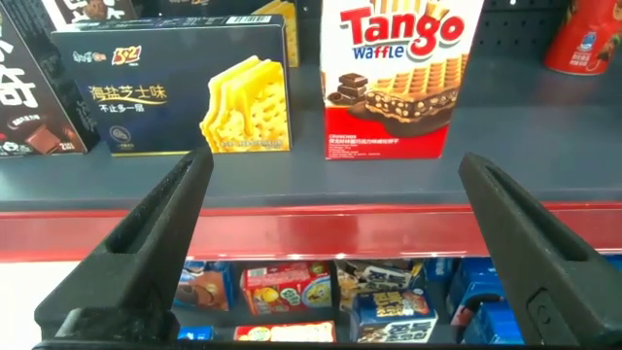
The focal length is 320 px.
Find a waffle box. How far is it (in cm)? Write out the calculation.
Position in the image: (398, 73)
Opposite edges: (322, 79), (463, 79)
Apparent size = 463 - 322 = 141 px
Physical size ~ 10.0 cm
Depth = focal length * physical size / apparent size = 320 * 10.0 / 141 = 22.7 cm
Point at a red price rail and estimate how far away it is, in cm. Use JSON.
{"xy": [321, 224], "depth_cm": 23.0}
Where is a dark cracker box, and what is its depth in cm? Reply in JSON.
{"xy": [175, 87], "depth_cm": 24.5}
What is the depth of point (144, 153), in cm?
28.3
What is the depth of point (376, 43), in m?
0.209
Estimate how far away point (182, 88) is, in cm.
24.5
